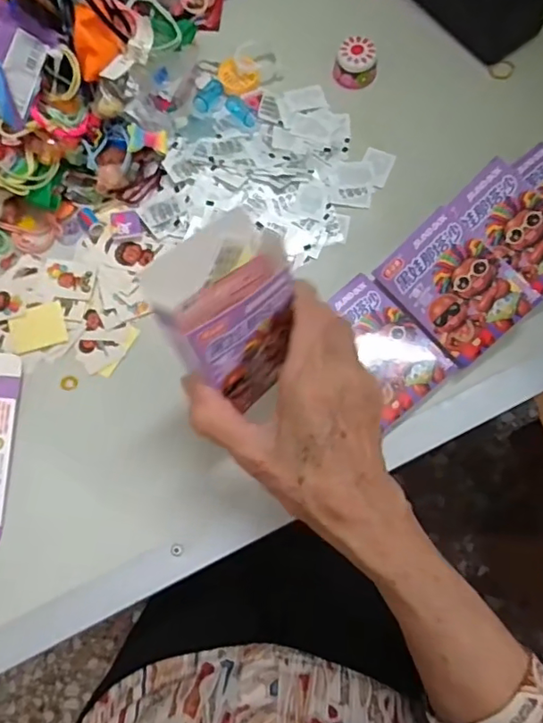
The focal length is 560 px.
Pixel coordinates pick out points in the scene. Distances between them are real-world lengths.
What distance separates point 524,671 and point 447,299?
0.732 ft

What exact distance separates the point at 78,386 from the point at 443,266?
0.27 m

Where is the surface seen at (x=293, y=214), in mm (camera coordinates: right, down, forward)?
(17, -111, 423)

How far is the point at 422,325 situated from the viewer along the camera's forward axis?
383 mm

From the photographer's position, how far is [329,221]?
42.8 centimetres

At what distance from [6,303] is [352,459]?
0.28 meters

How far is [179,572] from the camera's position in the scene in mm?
361

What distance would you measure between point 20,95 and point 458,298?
0.34 m

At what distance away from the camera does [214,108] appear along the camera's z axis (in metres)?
0.46

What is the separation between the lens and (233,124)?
1.469 ft

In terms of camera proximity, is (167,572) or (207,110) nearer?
(167,572)

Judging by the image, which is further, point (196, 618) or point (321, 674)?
point (196, 618)

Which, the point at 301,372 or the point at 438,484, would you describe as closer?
the point at 301,372

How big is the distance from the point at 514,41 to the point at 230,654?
531 mm

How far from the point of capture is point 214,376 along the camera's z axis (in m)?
0.30

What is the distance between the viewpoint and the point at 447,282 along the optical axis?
375mm

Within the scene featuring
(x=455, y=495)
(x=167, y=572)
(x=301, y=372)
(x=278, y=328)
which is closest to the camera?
(x=301, y=372)

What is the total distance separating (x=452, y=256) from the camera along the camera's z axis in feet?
1.23

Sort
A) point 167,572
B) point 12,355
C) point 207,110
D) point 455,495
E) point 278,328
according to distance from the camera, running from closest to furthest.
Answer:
point 278,328, point 167,572, point 12,355, point 207,110, point 455,495

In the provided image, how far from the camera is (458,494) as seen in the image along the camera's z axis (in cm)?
97.4

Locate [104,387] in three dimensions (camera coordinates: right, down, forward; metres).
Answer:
(-0.119, 0.019, 0.399)

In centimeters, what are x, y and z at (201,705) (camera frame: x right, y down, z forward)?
(-4.6, 22.7, 36.8)

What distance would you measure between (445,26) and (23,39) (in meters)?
0.34
